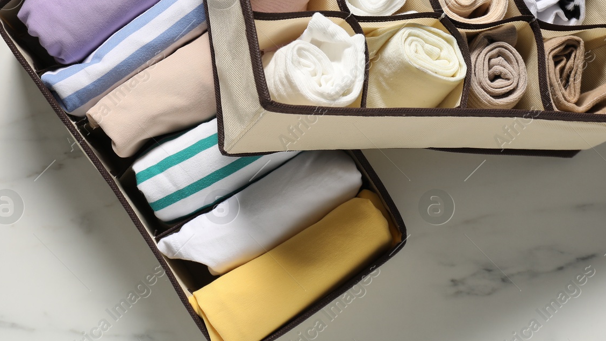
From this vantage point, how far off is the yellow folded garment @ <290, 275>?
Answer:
In this image, the depth of the yellow folded garment @ <290, 275> is roughly 21.1 inches.
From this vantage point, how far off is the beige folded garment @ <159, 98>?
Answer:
In this image, the depth of the beige folded garment @ <159, 98> is roughly 21.1 inches.
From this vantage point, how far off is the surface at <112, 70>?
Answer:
In this image, the depth of the surface at <112, 70> is roughly 21.3 inches.
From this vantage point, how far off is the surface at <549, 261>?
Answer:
In this image, the depth of the surface at <549, 261> is roughly 25.0 inches.
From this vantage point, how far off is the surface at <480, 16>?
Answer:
In this image, the depth of the surface at <480, 16> is roughly 21.6 inches.
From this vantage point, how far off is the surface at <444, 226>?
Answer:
In this image, the depth of the surface at <444, 226> is roughly 24.9 inches.
